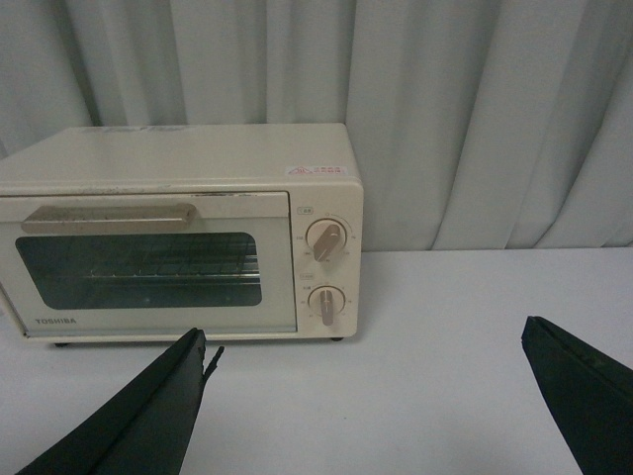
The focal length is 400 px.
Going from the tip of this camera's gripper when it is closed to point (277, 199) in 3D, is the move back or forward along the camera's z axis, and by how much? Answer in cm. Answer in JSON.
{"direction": "forward", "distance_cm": 23.3}

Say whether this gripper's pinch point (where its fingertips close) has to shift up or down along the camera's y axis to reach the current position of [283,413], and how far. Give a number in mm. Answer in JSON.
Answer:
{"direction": "down", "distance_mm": 141}

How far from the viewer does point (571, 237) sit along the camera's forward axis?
1.978ft

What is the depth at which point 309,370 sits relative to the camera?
42.1 cm

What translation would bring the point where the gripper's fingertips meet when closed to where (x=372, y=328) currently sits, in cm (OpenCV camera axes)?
(5.9, 8.1, 37.5)

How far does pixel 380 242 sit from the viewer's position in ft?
2.01

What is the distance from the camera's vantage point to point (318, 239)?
35.3 cm

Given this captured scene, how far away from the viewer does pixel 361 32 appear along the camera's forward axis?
0.43 meters

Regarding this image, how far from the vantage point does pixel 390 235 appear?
60.4 cm

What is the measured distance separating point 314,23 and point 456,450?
457 millimetres

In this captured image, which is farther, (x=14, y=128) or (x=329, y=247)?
(x=14, y=128)

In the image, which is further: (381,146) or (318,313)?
(381,146)

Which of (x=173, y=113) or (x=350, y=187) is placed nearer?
(x=350, y=187)

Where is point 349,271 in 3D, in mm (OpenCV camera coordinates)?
(31, 28, 374)

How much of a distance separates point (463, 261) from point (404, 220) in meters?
0.11

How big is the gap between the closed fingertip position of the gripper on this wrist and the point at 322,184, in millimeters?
240

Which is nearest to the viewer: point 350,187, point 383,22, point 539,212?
point 350,187

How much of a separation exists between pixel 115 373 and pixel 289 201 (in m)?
0.27

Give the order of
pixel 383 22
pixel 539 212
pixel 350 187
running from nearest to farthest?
pixel 350 187
pixel 383 22
pixel 539 212

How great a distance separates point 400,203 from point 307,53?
238 mm

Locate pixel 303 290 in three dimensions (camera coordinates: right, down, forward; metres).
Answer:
(-0.014, 0.047, 0.386)

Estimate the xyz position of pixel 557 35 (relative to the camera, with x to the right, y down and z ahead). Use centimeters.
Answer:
(25.5, -22.0, 41.3)

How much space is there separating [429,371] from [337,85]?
1.145 ft

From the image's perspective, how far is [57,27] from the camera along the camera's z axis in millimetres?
445

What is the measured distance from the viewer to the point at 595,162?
0.50 m

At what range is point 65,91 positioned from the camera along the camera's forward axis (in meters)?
0.47

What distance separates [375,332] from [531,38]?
367mm
